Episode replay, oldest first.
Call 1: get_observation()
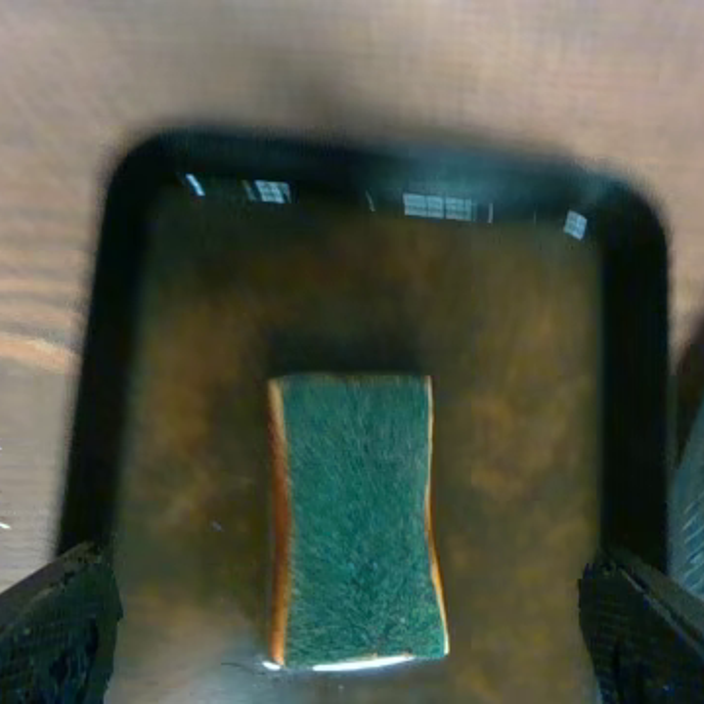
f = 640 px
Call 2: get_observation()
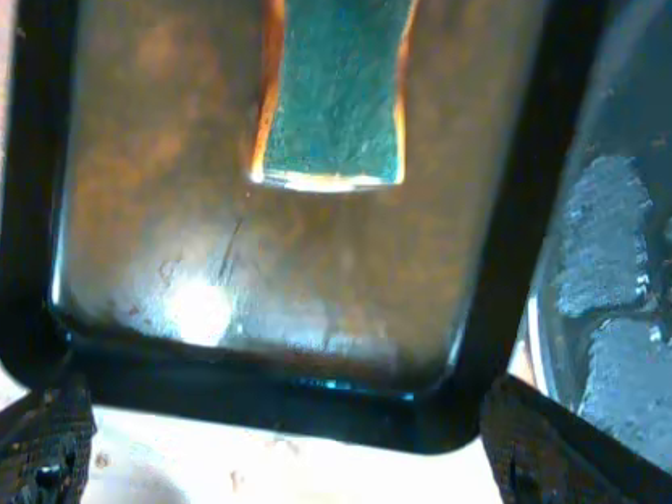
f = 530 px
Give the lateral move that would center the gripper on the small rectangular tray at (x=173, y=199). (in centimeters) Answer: left: 4.6
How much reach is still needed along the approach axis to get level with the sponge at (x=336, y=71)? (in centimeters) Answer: 10.9
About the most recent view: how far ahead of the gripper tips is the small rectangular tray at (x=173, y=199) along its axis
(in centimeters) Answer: 12.2
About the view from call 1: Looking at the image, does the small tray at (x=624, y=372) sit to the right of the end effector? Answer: Yes
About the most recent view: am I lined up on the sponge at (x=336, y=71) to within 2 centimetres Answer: No
